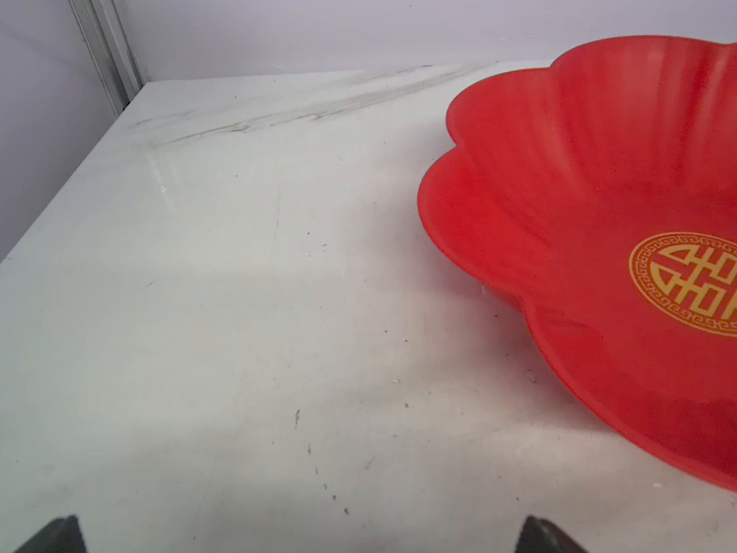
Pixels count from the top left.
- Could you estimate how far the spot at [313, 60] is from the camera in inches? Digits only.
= 16.5
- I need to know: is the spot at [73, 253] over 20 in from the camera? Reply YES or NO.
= NO
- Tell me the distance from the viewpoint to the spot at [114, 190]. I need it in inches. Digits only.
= 11.5
